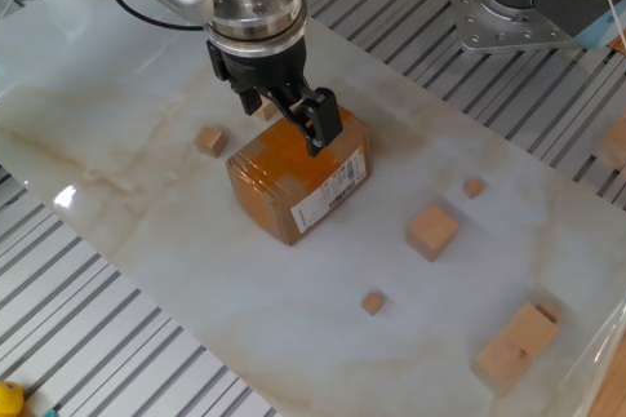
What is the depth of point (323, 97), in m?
0.54
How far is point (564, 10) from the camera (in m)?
0.89
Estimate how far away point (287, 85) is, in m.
0.55
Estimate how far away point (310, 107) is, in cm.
54.0
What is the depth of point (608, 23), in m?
0.85
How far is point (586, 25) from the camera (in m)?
0.87
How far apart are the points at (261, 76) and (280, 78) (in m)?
0.02
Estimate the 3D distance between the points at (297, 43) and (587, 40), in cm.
53.2
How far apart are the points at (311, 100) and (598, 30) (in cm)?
51.2
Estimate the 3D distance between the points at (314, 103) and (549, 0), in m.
0.52
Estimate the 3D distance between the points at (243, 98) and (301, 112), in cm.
9.2
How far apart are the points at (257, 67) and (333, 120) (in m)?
0.10
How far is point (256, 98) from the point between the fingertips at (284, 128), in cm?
4.5
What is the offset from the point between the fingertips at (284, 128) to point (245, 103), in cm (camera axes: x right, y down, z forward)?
-4.0, -2.6, -0.8
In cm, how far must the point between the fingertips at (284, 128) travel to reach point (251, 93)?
5.1
